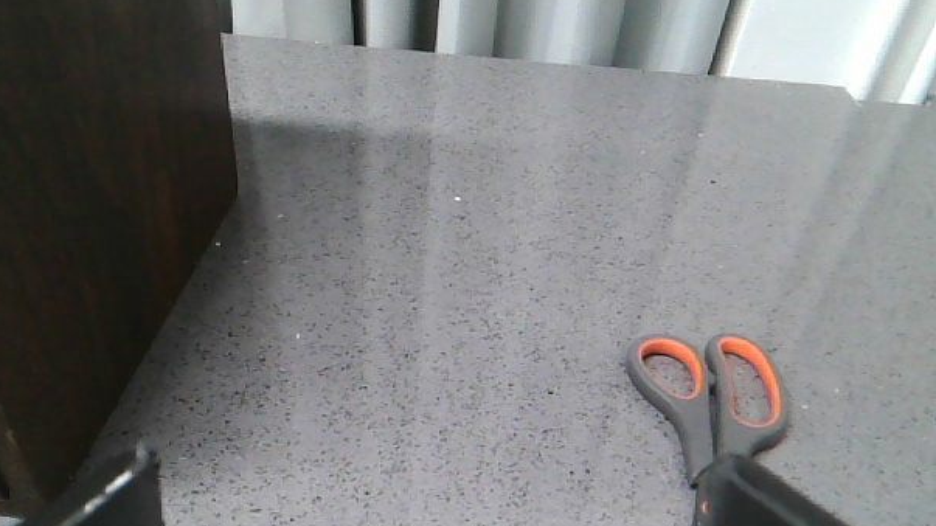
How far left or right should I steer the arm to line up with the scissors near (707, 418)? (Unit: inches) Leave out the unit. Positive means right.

+4.9

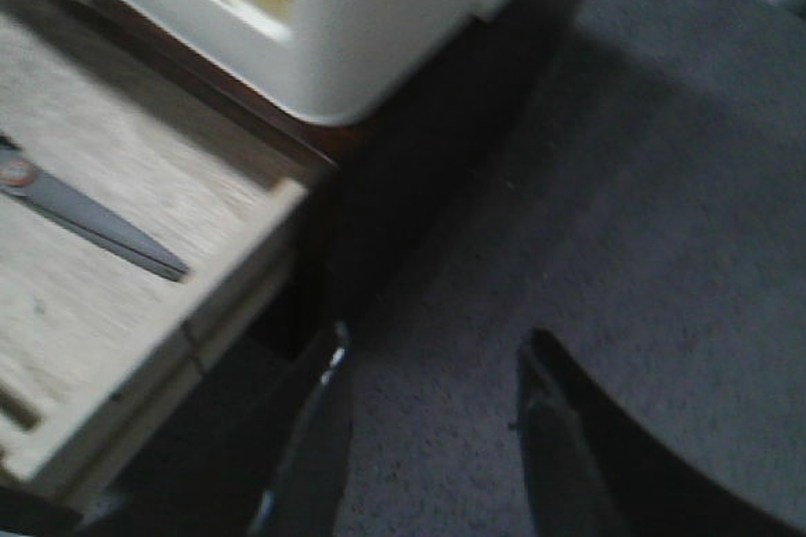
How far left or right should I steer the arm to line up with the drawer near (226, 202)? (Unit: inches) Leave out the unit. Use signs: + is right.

-3.3

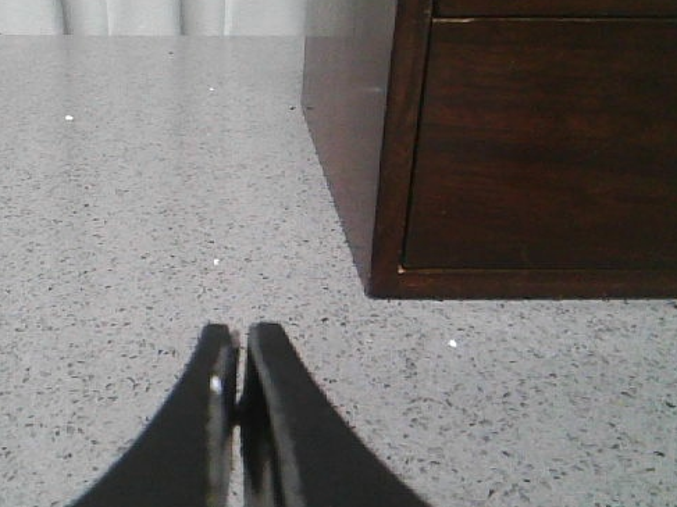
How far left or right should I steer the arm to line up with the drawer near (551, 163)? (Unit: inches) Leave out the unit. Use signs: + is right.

+4.6

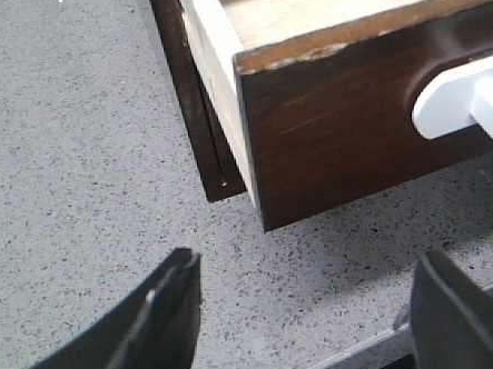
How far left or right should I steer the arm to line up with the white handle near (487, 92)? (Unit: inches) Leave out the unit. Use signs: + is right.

+2.5

